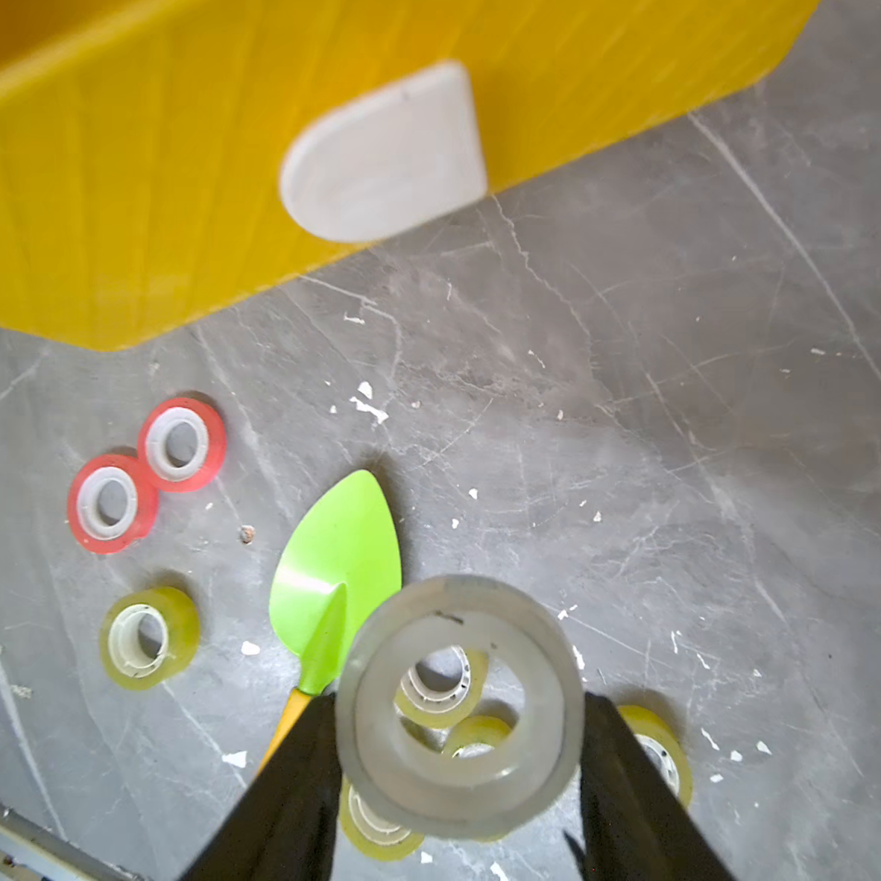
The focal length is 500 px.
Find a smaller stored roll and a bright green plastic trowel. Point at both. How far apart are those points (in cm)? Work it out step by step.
Smaller stored roll: at (105, 534), depth ~ 29.7 cm
Bright green plastic trowel: at (339, 569), depth ~ 27.4 cm
Gap in the image plane ~ 14.4 cm
Depth gap = 29.7 - 27.4 = 2.3 cm
Straight-line distance = sqrt(gap in the image plane**2 + depth gap**2) = sqrt(14.4**2 + 2.3**2) = 14.6 cm
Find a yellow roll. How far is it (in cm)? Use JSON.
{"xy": [135, 668], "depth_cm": 27.4}
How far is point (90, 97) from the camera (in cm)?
7.1
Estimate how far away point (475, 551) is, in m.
0.27
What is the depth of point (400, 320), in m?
0.29
